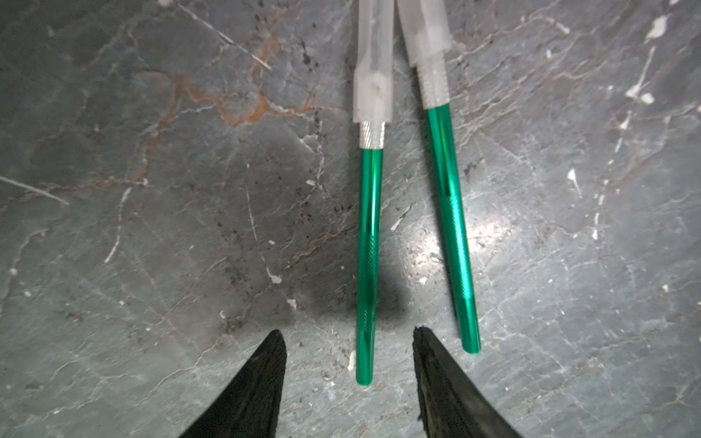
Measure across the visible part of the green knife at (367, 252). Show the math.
Physical size ≈ 9.3 cm
Opposite edges: (364, 385), (371, 149)
Size in the image = sqrt((371 - 364)^2 + (385 - 149)^2) = 236 px
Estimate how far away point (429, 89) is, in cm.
7.5
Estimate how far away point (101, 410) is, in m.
0.116
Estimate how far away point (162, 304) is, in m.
0.102
